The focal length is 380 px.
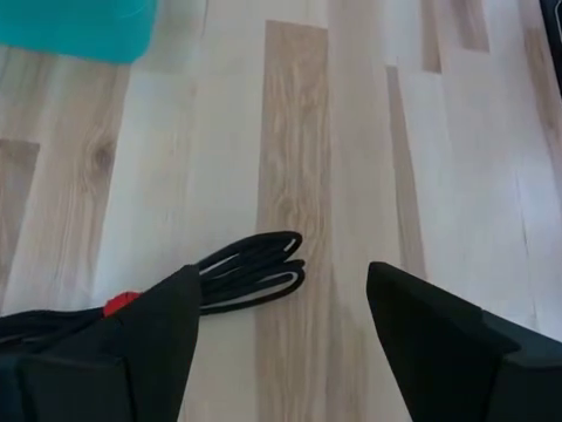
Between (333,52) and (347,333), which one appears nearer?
(347,333)

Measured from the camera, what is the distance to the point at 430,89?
285 millimetres

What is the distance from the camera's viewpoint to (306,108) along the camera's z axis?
257mm

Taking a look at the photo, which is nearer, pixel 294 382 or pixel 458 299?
pixel 458 299

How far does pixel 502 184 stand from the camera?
0.273m

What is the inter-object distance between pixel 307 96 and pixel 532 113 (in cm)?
17.5

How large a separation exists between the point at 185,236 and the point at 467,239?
0.179 m

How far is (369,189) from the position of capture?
0.248 m

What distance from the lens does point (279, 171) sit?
0.238 meters

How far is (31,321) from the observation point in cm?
17.0

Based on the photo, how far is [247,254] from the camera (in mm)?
190

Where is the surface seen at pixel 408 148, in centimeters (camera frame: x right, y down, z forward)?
(8.5, -4.2, 26.4)

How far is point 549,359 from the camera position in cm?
5.9

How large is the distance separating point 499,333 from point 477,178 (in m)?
0.227

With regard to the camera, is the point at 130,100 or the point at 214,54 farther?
the point at 214,54

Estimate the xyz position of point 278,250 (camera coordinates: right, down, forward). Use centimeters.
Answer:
(-0.2, 2.0, 19.5)

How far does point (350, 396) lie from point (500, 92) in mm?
247
